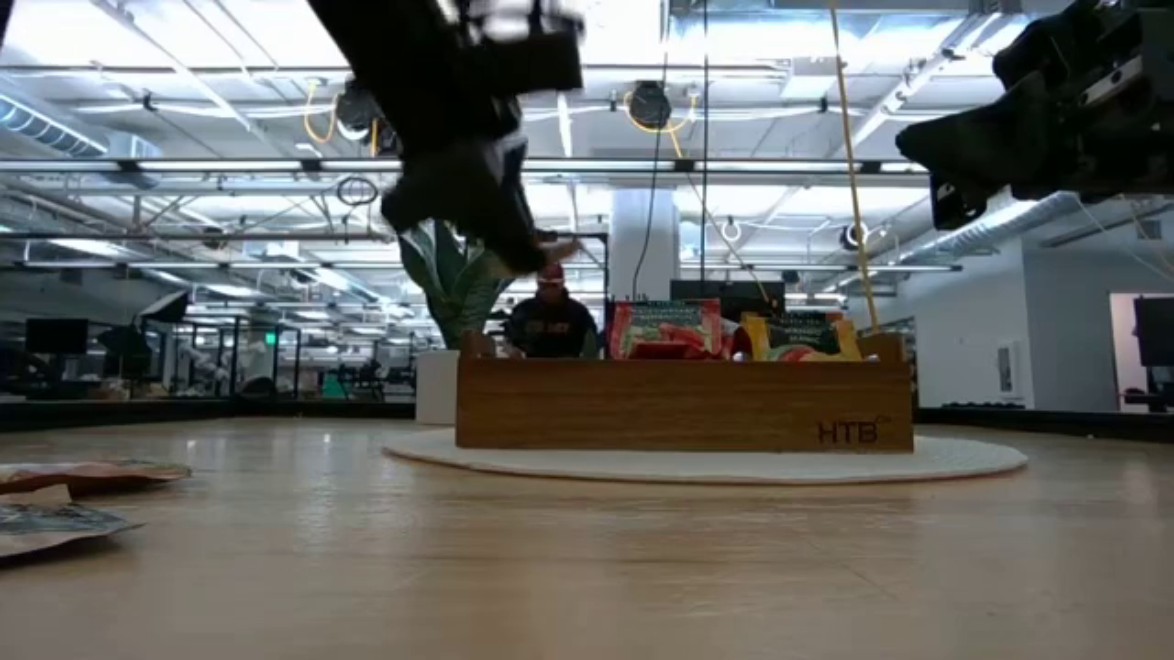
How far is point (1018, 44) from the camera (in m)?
0.396
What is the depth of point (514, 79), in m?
0.303
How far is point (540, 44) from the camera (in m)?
0.296
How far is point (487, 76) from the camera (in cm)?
29.9
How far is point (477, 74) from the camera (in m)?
0.299
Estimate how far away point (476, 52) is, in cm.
29.9
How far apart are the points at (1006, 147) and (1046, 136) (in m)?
0.020
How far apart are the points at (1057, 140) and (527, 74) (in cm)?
30.1
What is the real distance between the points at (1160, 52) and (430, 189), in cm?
35.1
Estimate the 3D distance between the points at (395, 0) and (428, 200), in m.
0.106
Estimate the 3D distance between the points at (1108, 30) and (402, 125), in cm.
37.5
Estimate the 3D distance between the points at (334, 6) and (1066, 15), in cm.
42.7
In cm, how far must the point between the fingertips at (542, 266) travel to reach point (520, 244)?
2.6
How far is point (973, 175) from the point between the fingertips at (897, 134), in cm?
5.4
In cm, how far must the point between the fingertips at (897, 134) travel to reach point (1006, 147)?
5.9
